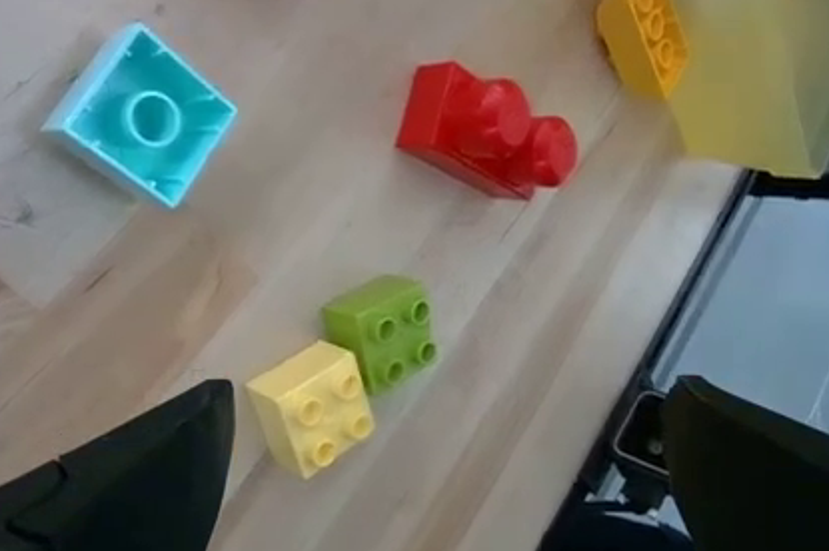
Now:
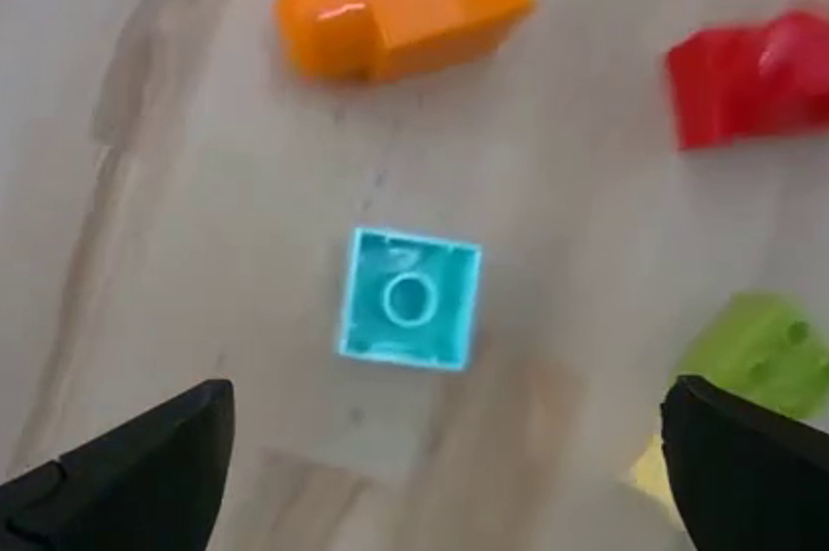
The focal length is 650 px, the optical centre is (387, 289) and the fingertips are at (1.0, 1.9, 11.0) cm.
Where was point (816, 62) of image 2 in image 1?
[508, 123]
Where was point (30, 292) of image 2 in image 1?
out of view
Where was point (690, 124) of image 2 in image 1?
[415, 125]
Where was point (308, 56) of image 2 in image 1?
out of view
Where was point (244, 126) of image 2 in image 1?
out of view
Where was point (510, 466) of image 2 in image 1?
[158, 331]
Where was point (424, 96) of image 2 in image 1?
out of view
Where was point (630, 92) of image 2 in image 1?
[380, 84]
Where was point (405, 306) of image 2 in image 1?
[143, 124]
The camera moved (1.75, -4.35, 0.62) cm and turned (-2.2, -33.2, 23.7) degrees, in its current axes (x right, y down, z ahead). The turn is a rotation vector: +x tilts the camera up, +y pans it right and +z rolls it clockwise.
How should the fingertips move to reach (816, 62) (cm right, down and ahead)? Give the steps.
Match in image 1: (508, 123)
Lens distortion: small
With the camera's turn undone = (508, 123) rotated by (2.2, 33.2, -23.7) degrees = (872, -99)
Shift in y = -99 - 62 = -161 px
Pixels from centre = -99 - 289 = -388 px
Depth = (focal length * move down - pixels from centre * move ahead) / shift = (650 * (-4.35) - (-388) * 0.62) / (-161) = (-2827.5 - (-240.56)) / (-161) = -2586.94 / (-161) = 16.1 cm
Right of the camera: about 10.8 cm
Down from the camera: about -5.7 cm
From the fingertips = (right, down, depth) - fingertips = (10.8, -5.7, 16.1) - (1.0, 1.9, 11.0) = (9.8, -7.6, 5.1) cm
Between the fingers? no
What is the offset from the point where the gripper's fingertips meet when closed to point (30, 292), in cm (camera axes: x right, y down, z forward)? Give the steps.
Match in image 1: out of view, so can't triangulate
Depth by eye: about 16.6 cm
Right of the camera = (x - centre x) * depth / focal length = (30 - 387) * 16.6 / 650 = -9.1 cm
Down from the camera = (y - centre y) * depth / focal length = (292 - 289) * 16.6 / 650 = 0.1 cm
From the fingertips = (right, down, depth) - fingertips = (-9.1, 0.1, 16.6) - (1.0, 1.9, 11.0) = (-10.1, -1.8, 5.6) cm
Between the fingers? no
